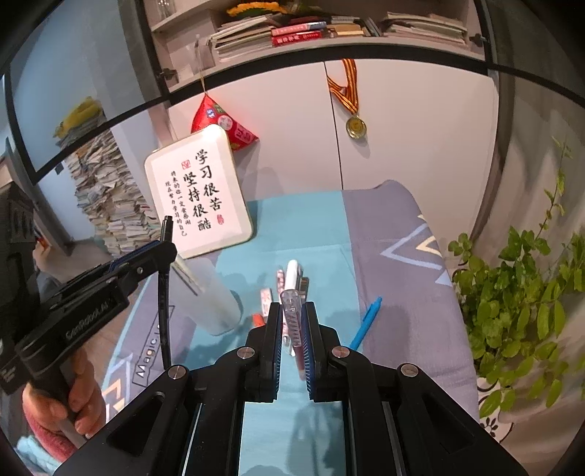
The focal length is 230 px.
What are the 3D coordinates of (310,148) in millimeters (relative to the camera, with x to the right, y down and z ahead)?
(61, -298, 617)

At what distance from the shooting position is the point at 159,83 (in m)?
0.49

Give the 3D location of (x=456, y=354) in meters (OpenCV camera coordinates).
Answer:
(0.212, 0.133, 0.206)

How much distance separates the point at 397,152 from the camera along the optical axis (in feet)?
1.85

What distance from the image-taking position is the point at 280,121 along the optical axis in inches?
22.33

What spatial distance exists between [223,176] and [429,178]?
605mm

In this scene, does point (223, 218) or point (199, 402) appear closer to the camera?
point (199, 402)

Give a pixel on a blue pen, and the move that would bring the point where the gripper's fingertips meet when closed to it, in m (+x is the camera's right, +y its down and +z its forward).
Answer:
(366, 322), offset (0.097, 0.058, 0.142)

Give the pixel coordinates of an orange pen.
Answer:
(258,319)

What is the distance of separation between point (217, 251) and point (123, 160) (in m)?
0.77

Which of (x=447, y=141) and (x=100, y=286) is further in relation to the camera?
(x=447, y=141)

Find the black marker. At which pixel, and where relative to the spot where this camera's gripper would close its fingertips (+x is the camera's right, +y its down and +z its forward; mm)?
[165,293], offset (-105, 0, 36)

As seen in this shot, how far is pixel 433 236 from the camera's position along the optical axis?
354 millimetres

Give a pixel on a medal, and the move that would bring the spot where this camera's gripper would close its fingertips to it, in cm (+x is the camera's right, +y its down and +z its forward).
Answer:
(355, 126), offset (17.6, -36.9, 39.7)

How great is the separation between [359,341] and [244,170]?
63.1cm

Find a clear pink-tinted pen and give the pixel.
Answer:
(291, 304)

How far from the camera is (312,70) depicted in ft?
1.47

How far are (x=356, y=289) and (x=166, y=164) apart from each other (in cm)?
42.1

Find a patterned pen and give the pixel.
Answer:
[280,280]

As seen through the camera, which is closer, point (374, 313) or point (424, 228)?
point (374, 313)

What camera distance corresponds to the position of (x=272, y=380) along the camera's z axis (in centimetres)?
6.9

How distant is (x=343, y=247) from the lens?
381mm

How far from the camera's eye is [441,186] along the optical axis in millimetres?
599
